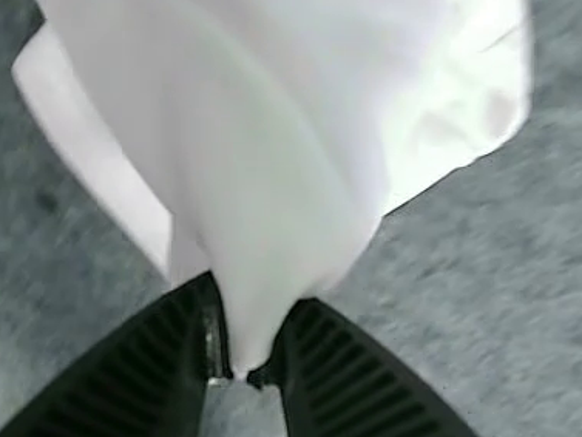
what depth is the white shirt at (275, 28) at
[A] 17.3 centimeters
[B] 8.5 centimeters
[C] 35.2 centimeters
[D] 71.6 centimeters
[A]
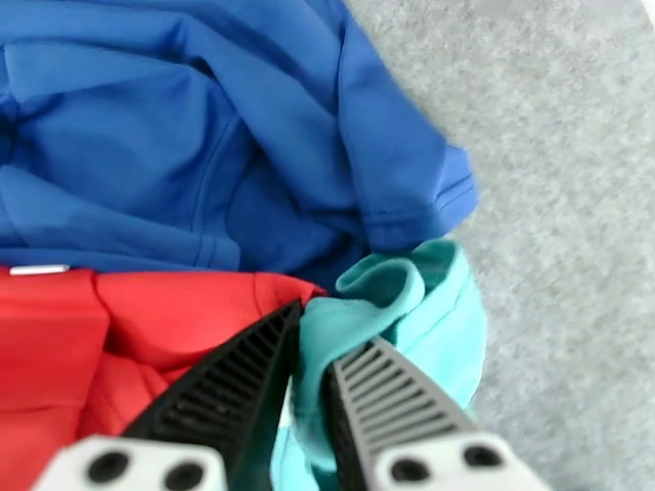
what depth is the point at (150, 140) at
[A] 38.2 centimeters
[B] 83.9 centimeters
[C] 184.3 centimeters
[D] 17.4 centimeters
[D]
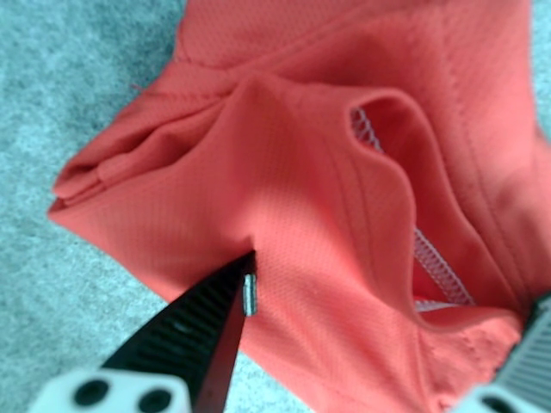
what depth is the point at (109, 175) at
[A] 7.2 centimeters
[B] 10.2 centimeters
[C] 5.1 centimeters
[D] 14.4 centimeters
[B]
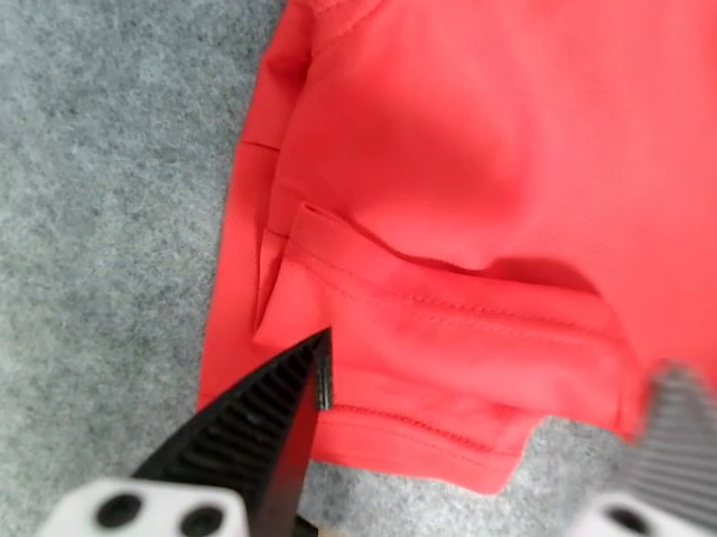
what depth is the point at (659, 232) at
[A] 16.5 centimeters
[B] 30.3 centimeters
[A]
